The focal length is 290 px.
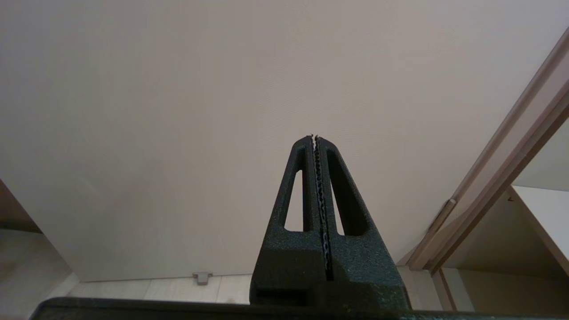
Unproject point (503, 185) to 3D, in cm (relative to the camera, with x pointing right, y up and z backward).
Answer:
(44.6, -5.1, -58.8)

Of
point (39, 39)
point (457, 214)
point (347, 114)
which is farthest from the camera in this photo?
point (457, 214)

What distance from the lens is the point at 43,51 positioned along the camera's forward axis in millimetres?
354

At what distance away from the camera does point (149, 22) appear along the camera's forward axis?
1.135ft

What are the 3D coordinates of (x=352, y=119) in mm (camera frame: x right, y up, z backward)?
(108, 68, -476)

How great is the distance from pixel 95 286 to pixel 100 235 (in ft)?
0.823

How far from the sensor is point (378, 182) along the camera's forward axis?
0.593 m

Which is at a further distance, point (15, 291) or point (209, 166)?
point (15, 291)

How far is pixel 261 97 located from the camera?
429mm

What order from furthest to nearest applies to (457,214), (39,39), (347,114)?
1. (457,214)
2. (347,114)
3. (39,39)

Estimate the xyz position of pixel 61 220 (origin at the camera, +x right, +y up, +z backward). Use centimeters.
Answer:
(-45.4, -12.0, -57.0)

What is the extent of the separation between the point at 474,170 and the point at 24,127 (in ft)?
2.609

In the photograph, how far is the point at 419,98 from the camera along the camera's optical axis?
1.512 feet

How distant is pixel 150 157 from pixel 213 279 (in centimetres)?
45.4

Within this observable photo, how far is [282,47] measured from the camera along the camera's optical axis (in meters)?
0.384

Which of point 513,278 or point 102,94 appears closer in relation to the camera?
point 102,94

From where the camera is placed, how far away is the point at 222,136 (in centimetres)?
47.0

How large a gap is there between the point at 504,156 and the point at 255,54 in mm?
506

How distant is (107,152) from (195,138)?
14.6 cm

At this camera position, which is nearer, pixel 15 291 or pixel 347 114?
pixel 347 114

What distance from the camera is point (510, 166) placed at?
0.560 m

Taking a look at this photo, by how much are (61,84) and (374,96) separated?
44.6 centimetres

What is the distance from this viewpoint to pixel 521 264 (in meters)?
0.736
